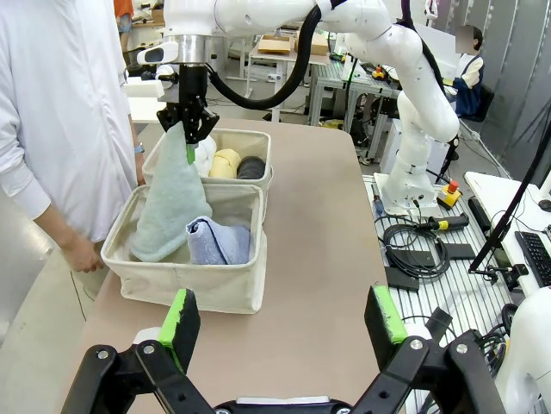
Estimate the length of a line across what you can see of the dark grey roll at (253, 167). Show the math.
True size: about 6.9 cm
Opposite edges: (238, 167), (265, 167)
Size in pixels = 265 - 238 = 27 px
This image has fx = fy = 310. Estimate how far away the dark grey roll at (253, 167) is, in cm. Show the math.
Distance from the camera = focal length * true size / size in pixels = 310 * 6.9 / 27 = 79.2 cm
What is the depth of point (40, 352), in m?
1.150
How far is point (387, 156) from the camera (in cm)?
225.6
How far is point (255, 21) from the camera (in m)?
0.418
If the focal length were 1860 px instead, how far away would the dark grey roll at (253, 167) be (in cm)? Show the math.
Distance from the camera = focal length * true size / size in pixels = 1860 * 6.9 / 27 = 475.3 cm
